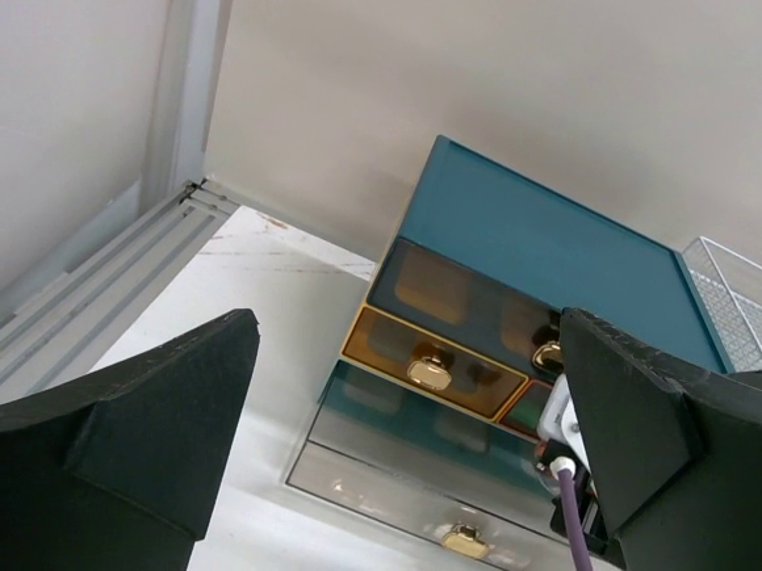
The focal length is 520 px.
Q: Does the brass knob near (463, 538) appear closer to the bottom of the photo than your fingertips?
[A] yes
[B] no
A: A
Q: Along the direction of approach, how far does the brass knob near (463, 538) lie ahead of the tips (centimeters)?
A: 0.9 cm
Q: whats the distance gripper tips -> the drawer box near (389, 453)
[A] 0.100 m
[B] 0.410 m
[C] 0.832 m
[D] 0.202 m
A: B
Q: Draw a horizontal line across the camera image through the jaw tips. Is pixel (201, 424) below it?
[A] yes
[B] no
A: A
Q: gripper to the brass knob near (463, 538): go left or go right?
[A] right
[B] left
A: A
